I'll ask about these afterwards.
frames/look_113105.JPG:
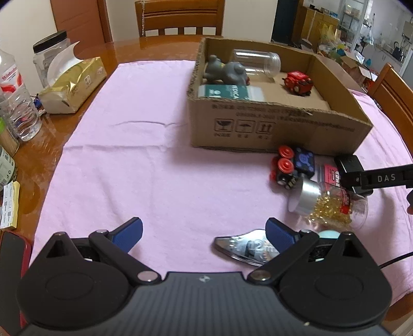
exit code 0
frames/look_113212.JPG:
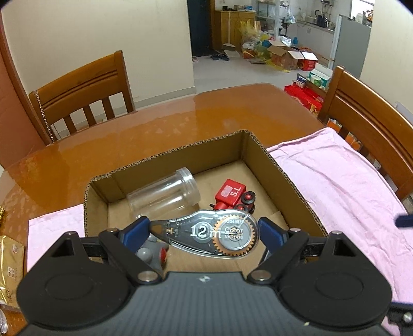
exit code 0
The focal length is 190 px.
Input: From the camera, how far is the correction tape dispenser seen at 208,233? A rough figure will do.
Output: approximately 13 cm
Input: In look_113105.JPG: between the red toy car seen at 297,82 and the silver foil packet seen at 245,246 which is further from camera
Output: the red toy car
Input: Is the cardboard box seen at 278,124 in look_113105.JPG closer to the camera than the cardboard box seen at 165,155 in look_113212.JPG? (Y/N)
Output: Y
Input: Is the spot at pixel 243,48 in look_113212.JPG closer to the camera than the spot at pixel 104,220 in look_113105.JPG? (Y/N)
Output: N
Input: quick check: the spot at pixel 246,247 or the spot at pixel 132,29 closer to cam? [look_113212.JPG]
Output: the spot at pixel 246,247
